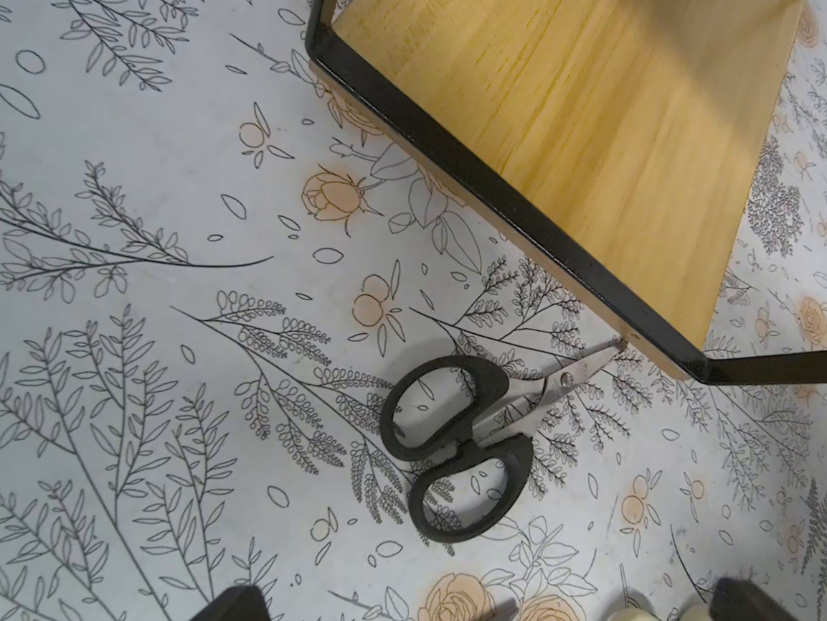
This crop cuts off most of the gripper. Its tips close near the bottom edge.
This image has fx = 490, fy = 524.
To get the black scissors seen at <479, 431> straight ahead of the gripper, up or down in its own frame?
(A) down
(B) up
A
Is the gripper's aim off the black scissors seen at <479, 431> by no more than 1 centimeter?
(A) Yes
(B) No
B
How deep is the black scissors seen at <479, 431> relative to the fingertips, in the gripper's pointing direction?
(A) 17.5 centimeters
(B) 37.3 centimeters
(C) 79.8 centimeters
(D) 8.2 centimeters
D
